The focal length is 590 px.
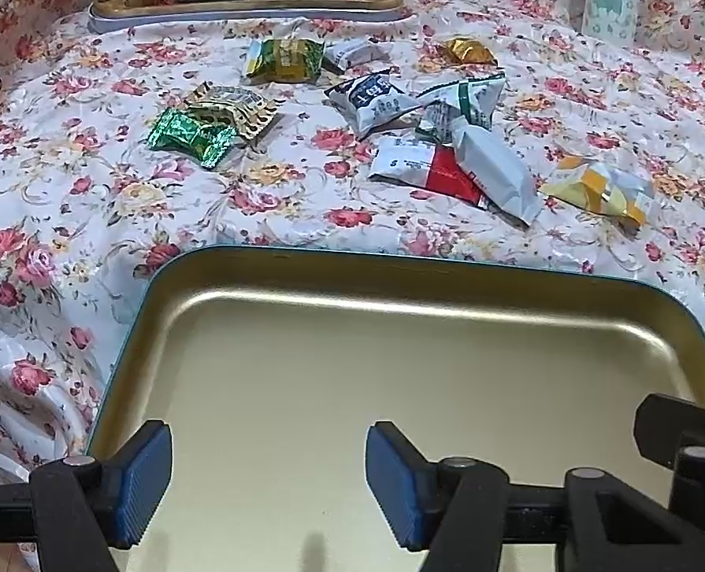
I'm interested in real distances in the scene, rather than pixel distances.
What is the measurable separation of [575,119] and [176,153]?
1.056 feet

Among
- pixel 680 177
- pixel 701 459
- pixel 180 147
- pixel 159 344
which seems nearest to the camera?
pixel 701 459

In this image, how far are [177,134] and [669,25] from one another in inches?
22.63

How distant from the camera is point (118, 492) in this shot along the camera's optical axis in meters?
0.096

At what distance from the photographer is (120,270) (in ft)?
1.006

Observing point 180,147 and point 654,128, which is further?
point 654,128

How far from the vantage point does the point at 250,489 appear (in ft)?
0.834

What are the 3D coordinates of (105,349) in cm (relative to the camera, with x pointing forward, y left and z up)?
(30.9, 13.8, -3.6)

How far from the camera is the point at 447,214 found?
1.168 feet

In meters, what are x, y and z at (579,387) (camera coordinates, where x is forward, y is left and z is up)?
(0.309, -0.128, -0.055)

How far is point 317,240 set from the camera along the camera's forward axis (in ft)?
1.055

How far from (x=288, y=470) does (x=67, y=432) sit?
143mm

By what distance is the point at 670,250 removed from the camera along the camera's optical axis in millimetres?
361

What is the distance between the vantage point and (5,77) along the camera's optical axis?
48.6 cm

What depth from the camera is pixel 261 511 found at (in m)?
0.247

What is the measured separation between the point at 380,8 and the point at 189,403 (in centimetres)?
41.2

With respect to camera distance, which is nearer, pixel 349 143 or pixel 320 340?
pixel 320 340

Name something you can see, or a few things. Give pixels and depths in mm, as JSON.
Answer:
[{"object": "empty gold tin tray", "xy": [424, 351], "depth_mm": 317}, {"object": "green foil candy", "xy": [191, 133], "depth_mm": 371}, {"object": "grey-white pack", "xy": [491, 171], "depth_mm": 355}, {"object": "yellow-white pack", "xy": [597, 190], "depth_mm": 367}]
